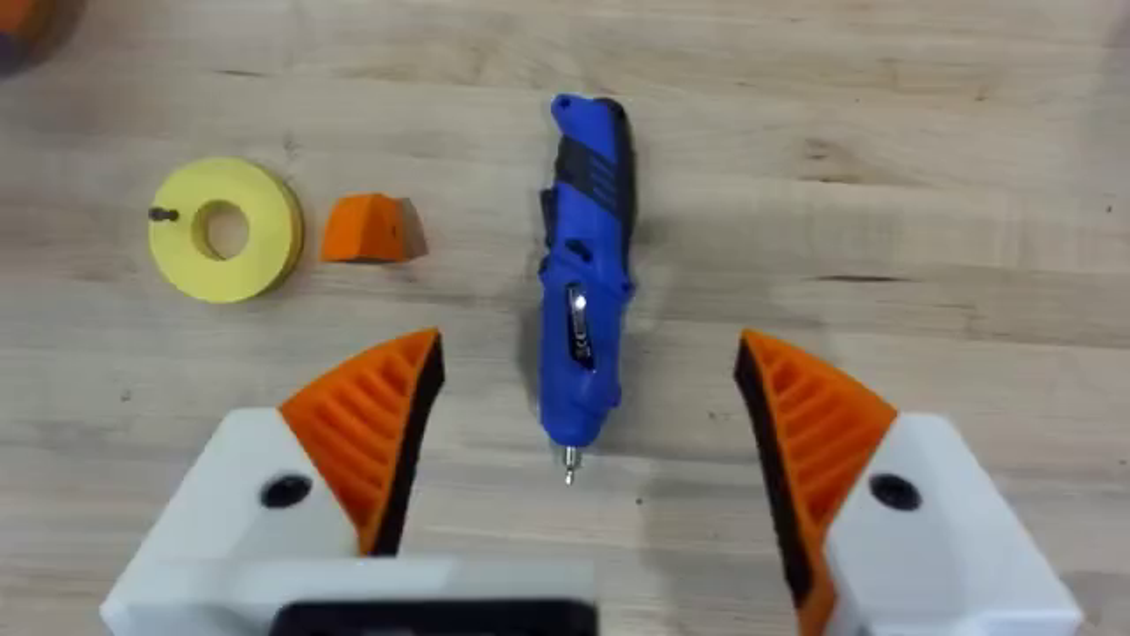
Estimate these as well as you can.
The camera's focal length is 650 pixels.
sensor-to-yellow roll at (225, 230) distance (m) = 0.41
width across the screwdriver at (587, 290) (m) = 0.05
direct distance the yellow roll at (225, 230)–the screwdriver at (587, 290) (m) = 0.24
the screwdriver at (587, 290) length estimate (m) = 0.20
